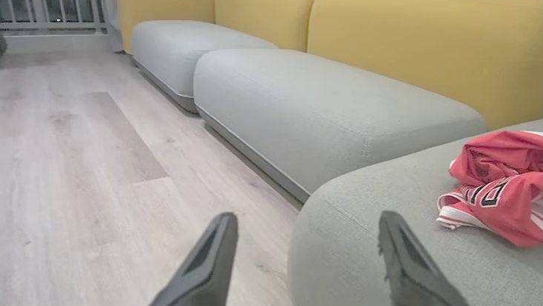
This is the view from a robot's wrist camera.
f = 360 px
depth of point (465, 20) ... 1.2 meters
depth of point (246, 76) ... 1.3 meters
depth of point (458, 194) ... 0.5 meters
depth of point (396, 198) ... 0.5 meters
